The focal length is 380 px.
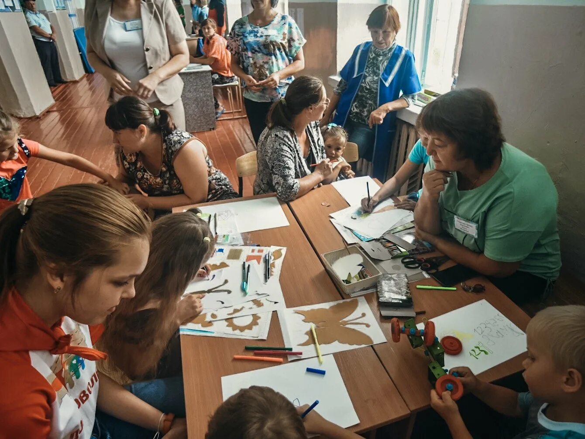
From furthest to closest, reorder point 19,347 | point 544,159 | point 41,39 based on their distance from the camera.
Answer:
point 41,39, point 544,159, point 19,347

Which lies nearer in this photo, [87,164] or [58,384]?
[58,384]

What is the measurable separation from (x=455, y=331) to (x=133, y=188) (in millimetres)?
1949

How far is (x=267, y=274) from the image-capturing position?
1426mm

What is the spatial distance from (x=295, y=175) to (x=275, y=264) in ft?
2.70

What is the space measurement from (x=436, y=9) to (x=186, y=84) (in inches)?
128

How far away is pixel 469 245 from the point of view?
152 cm

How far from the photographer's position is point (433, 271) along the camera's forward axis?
4.67 feet

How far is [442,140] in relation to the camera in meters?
1.43

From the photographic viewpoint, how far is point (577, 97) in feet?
5.54

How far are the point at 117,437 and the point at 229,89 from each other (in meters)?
5.40

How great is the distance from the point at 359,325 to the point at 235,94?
6.04 metres

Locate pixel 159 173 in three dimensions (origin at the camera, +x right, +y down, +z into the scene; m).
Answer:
(-0.74, -0.25, 2.09)

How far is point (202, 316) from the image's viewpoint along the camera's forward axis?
50.0 inches

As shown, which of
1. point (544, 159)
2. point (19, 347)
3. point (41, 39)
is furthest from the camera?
point (41, 39)

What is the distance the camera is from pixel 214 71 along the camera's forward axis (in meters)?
5.68

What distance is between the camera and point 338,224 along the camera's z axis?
1.76 meters

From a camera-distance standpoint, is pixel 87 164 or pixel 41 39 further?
pixel 41 39

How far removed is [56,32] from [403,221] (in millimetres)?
9249

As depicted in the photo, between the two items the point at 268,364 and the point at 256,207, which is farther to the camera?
the point at 256,207

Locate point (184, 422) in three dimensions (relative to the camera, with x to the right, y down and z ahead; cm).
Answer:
(-33, 62, 115)

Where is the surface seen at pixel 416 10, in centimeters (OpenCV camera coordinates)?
(110, -184, 330)

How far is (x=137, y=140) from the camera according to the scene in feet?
6.16
